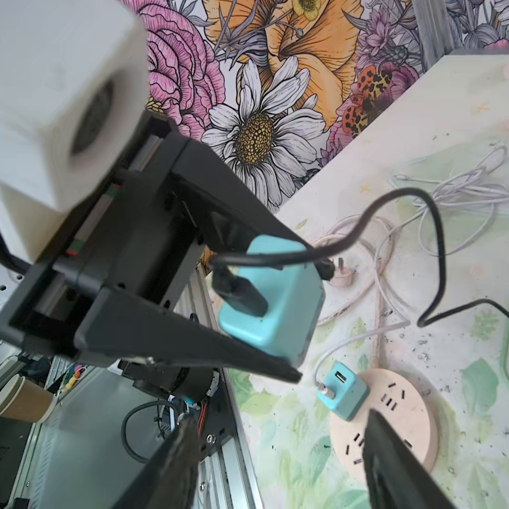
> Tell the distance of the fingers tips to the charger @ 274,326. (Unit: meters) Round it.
0.03
